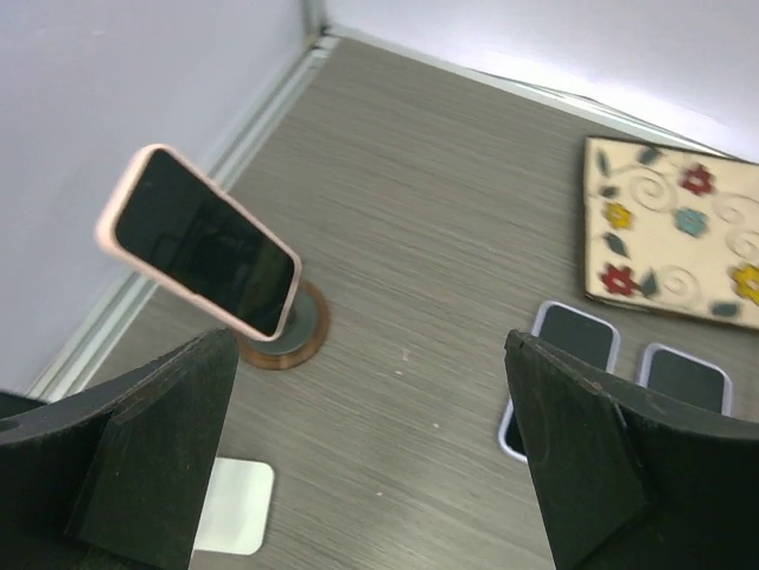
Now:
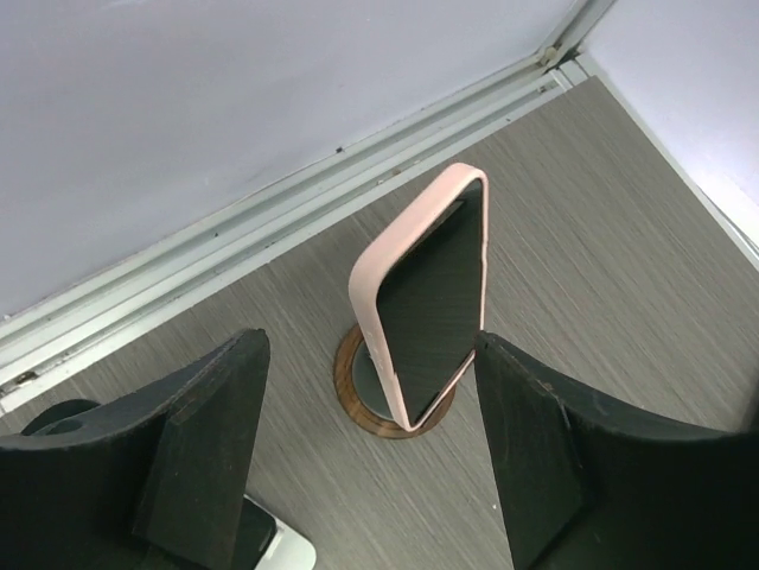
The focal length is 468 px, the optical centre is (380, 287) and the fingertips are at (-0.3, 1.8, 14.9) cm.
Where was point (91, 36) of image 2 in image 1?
out of view
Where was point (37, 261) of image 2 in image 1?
out of view
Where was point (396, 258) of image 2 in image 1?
[114, 219]
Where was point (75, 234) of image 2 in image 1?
out of view
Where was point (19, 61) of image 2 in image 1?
out of view
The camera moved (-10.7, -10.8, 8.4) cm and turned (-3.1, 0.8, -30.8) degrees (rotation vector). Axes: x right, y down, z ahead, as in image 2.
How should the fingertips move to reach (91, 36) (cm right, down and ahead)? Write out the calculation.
In image 1: out of view, so can't triangulate
Estimated depth: about 19.3 cm
Right of the camera: about -12.1 cm
Down from the camera: about -10.5 cm
Offset = (right, down, depth) - fingertips = (-12.1, -10.5, 19.3) - (-0.3, 1.8, 14.9) = (-11.8, -12.3, 4.4) cm
Between the fingers? no
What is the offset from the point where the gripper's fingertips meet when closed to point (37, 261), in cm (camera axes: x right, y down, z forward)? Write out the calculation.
In image 1: out of view, so can't triangulate
Estimated depth: about 29.9 cm
Right of the camera: about -22.3 cm
Down from the camera: about -1.7 cm
Offset = (right, down, depth) - fingertips = (-22.3, -1.7, 29.9) - (-0.3, 1.8, 14.9) = (-22.0, -3.5, 15.0) cm
Between the fingers? no
